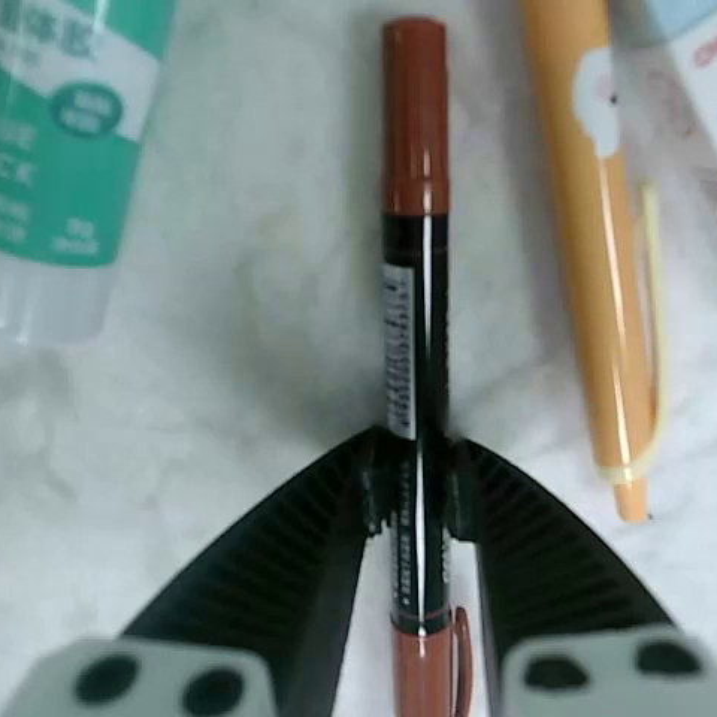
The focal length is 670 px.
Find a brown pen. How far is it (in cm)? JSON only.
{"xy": [430, 638], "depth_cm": 13.0}
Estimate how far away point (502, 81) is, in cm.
10.1
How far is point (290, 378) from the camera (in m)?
0.117
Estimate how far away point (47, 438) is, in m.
0.118
